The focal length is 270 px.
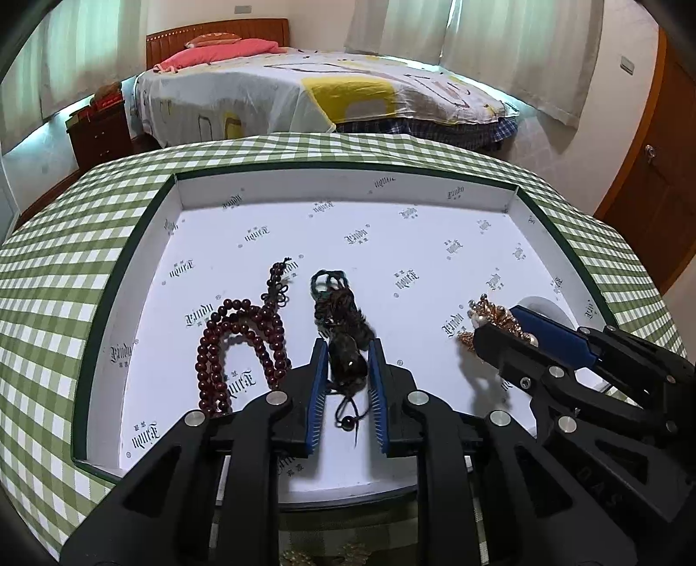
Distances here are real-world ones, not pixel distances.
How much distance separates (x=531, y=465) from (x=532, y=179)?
546 millimetres

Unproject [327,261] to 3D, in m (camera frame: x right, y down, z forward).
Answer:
(-0.013, -0.013, 0.173)

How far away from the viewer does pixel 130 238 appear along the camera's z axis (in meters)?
0.12

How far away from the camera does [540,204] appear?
0.28m

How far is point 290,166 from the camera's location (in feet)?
0.63

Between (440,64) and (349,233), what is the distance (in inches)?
68.51

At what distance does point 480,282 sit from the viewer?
177 mm

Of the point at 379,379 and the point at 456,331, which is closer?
the point at 379,379

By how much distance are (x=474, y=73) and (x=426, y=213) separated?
5.092 feet

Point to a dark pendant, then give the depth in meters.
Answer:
(346, 362), 0.118 meters

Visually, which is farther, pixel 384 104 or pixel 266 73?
pixel 384 104

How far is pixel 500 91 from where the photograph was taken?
101.6 cm

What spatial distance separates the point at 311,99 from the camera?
0.34m

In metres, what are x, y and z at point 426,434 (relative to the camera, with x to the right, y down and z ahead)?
(0.021, 0.042, 0.062)

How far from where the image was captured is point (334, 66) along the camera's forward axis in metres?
0.54

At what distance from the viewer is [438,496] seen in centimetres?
4.2

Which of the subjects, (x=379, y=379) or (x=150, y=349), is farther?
(x=150, y=349)

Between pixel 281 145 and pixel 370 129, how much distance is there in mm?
231
